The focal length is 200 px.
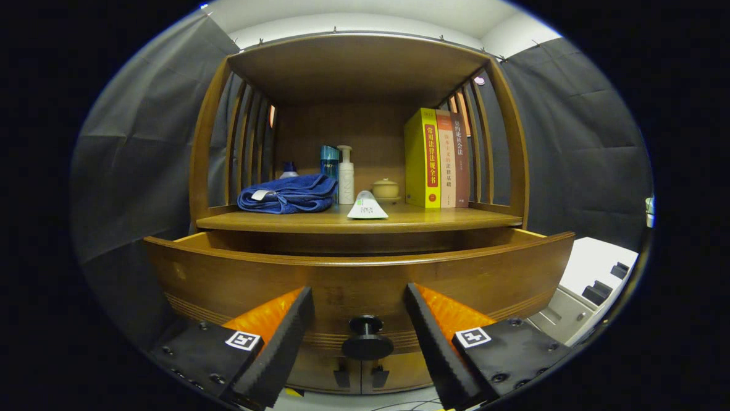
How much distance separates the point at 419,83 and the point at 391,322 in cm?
58.7

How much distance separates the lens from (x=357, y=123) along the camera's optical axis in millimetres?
585

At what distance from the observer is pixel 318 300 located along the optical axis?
144mm

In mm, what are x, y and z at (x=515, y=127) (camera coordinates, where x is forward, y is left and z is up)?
(250, -260, 156)

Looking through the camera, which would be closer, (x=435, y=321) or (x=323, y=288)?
(x=435, y=321)

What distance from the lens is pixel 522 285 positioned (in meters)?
0.155

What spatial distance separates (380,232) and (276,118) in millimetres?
564

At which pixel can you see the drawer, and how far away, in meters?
(361, 275), 0.146 meters

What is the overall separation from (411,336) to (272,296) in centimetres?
13.2

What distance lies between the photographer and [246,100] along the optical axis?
37.4 centimetres

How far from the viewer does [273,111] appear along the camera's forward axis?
1.774 feet

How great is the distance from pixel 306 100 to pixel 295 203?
1.348 ft

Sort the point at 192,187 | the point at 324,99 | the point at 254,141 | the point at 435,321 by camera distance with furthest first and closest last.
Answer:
the point at 324,99 → the point at 254,141 → the point at 192,187 → the point at 435,321

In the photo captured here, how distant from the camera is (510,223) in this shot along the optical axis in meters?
0.260

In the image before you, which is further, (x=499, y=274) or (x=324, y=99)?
(x=324, y=99)

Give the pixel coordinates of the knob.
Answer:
(367, 338)

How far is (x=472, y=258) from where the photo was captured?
5.91 inches

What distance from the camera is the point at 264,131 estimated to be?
0.490 metres

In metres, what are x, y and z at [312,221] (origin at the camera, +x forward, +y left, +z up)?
(0.273, 0.072, -0.025)
